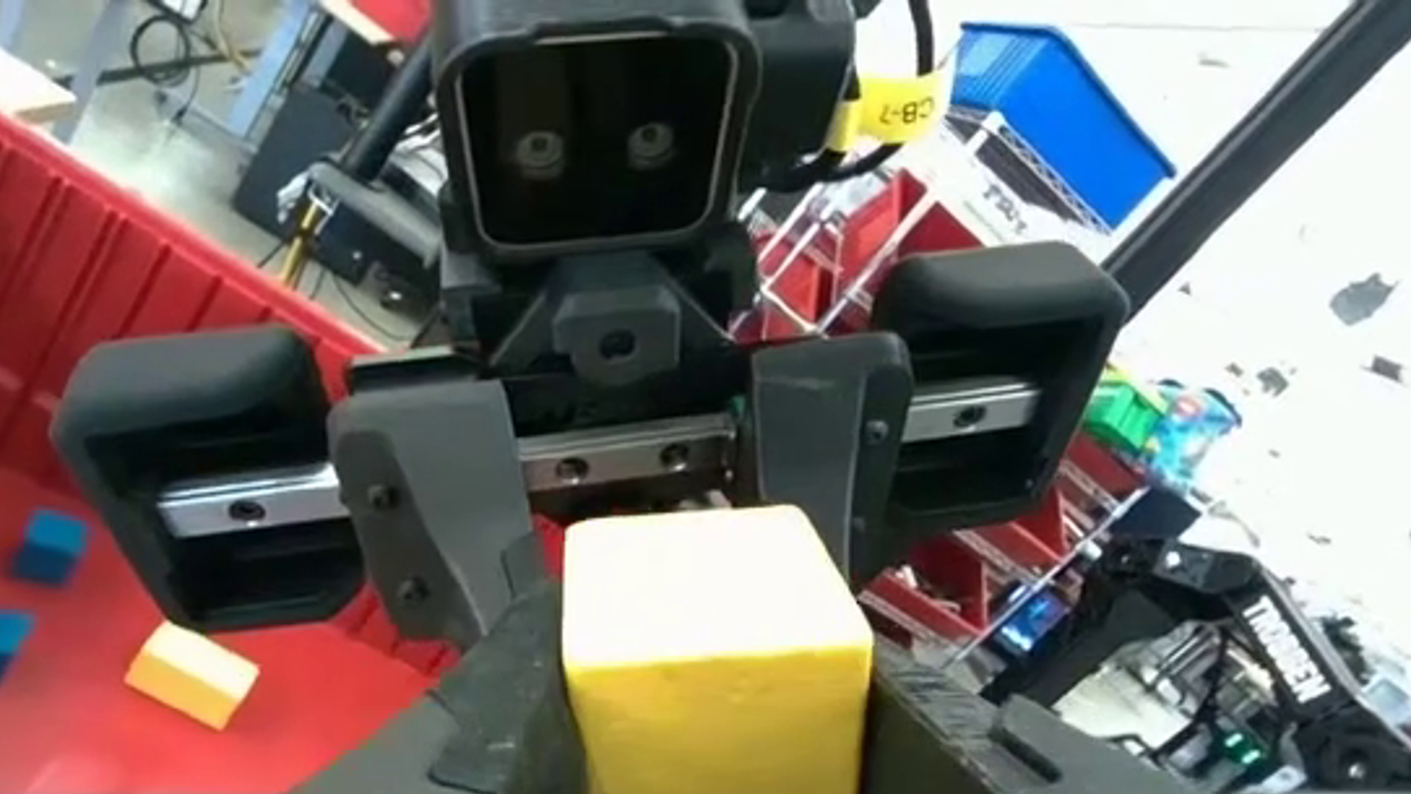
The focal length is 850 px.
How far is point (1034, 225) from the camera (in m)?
2.24
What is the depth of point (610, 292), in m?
0.15
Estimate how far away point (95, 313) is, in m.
0.50
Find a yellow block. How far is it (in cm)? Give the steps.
Pixel: (714, 639)
Edges: (579, 722), (863, 722)
Size in the image = 863 - 579 = 284 px
Physical size ~ 2.9 cm
Depth = focal length * physical size / size in the image = 850 * 2.9 / 284 = 8.7 cm
